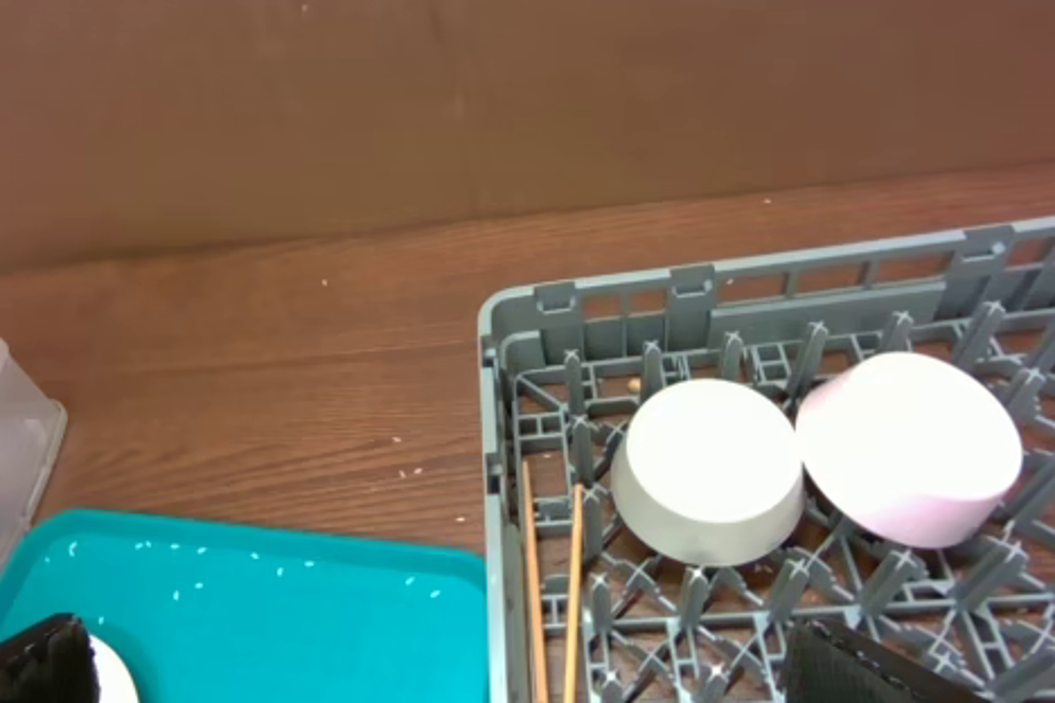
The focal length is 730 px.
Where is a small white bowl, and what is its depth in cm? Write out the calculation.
Position in the image: (708, 460)
Opposite edges: (612, 473), (801, 473)
Apparent size = 801 − 612 = 189 px
Physical size ≈ 10.8 cm
Depth = focal length × physical size / apparent size = 730 × 10.8 / 189 = 41.7 cm
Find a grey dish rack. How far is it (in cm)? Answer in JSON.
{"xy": [1020, 609], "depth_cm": 42.4}
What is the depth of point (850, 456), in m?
0.415
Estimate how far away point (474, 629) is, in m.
0.490
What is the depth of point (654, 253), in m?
0.657
